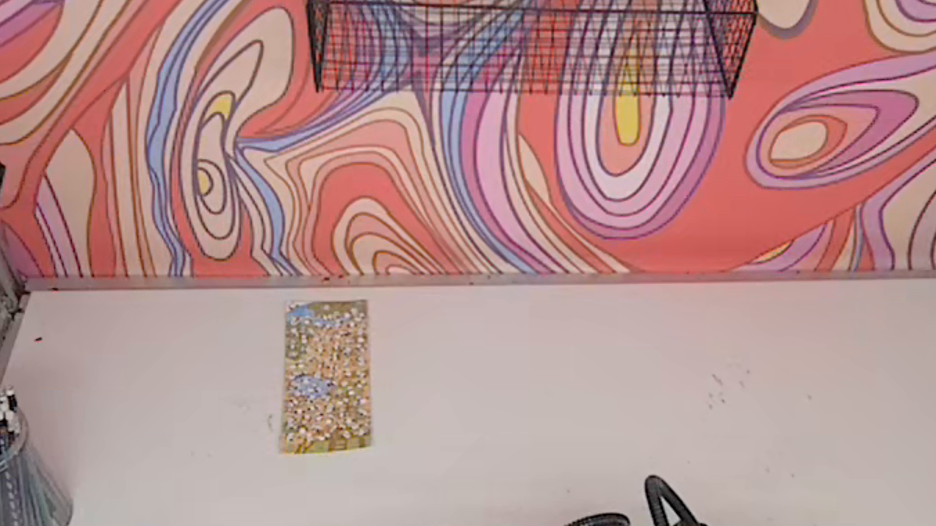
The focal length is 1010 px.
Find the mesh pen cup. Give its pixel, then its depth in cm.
(32, 511), 96.6 cm
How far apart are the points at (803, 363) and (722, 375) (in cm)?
9.8
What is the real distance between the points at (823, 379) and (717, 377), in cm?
11.9
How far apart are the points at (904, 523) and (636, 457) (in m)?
0.27
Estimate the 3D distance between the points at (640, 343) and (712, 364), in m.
0.08
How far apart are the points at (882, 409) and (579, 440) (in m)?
0.34
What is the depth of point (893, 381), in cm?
113.4
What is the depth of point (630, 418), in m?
1.10
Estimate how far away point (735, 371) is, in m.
1.14
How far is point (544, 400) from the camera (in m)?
1.11
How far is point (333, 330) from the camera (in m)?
1.18
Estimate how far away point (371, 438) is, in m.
1.08
